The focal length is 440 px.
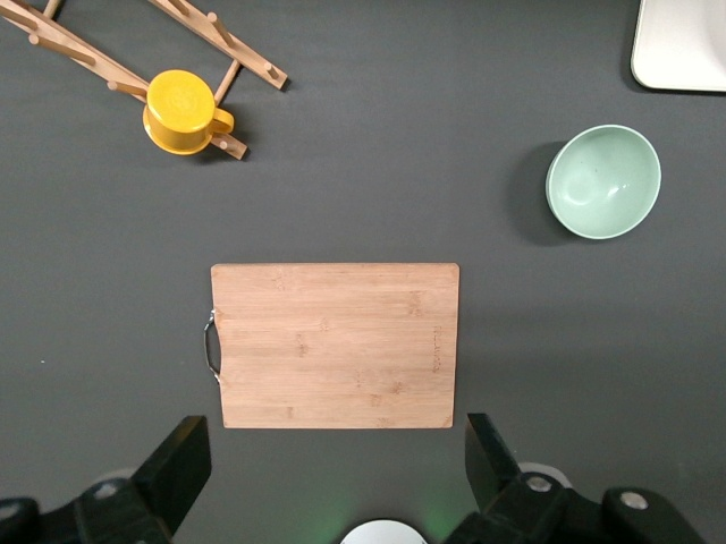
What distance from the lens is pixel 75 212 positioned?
1.907 ft

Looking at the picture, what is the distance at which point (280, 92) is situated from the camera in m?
0.552

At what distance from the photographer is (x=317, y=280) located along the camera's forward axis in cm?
58.8

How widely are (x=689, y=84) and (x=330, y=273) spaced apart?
511 millimetres

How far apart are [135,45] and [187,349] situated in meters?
0.399

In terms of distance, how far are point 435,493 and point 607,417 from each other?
27.9 centimetres

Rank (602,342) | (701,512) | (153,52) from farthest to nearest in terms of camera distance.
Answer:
(701,512) → (602,342) → (153,52)

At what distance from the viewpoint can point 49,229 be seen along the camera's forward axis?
0.585 metres

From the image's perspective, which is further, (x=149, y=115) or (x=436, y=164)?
(x=436, y=164)

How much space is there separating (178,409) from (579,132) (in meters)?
0.670

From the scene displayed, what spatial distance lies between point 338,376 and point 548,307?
1.006 ft

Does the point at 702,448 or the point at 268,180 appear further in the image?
the point at 702,448

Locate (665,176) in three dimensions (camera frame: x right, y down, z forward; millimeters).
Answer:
(392, -132, 572)

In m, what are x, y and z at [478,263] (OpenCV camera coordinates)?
(0.151, -0.018, 0.595)

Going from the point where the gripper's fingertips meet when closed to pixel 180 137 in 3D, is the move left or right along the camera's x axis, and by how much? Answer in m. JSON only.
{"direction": "left", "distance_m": 0.189}

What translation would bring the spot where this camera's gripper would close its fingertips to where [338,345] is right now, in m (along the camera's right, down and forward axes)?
(-0.028, 0.032, 0.441)

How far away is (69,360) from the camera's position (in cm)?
62.2

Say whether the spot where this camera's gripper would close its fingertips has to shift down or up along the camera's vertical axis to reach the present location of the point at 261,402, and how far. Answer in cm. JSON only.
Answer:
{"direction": "down", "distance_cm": 11.7}

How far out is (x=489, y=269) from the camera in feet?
1.957

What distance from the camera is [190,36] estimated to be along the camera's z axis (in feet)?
1.766

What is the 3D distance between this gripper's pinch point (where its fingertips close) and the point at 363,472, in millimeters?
542

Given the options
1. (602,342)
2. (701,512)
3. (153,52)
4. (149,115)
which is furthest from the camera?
(701,512)

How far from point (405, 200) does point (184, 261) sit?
309 millimetres

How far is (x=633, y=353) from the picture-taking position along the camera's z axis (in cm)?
62.0

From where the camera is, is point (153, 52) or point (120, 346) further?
point (120, 346)

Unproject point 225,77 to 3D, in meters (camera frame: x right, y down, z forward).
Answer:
(-0.176, -0.248, 0.543)

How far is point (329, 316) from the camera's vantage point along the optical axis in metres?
0.598
